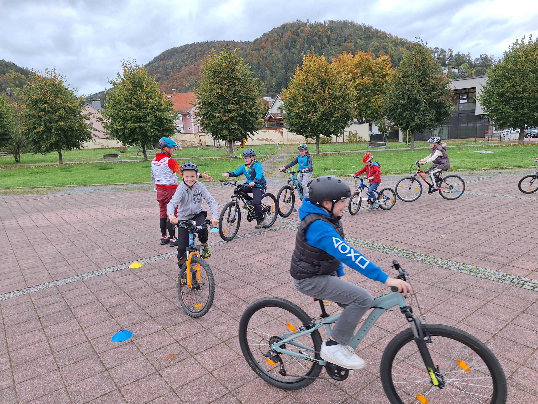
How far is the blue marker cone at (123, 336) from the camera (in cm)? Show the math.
Opposite edges: (112, 340), (130, 331)
Real size ≈ 22.7 cm
Size in the image = √((130 - 112)² + (340 - 331)²) = 20 px
Focal length ≈ 350 px
Distance from the camera = focal length · real size / size in the image = 350 · 22.7 / 20 = 397.2 cm
